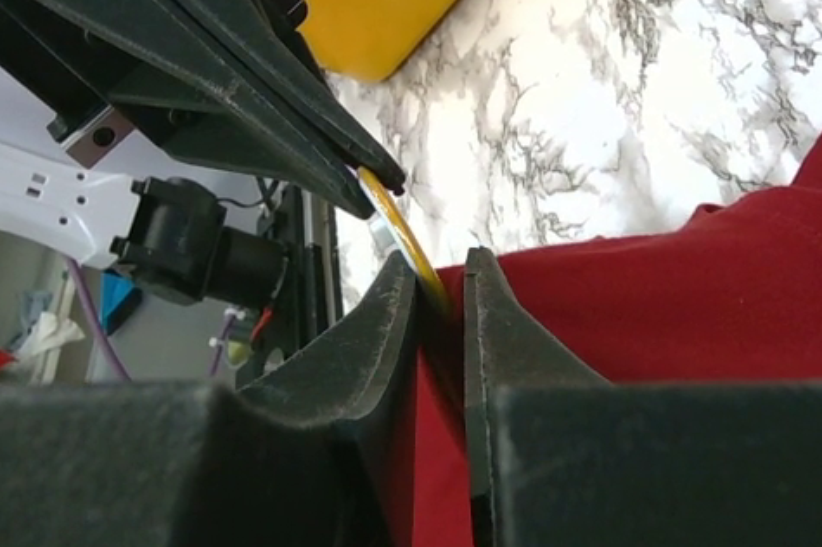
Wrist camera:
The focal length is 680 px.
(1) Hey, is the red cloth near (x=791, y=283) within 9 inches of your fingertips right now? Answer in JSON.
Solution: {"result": true}
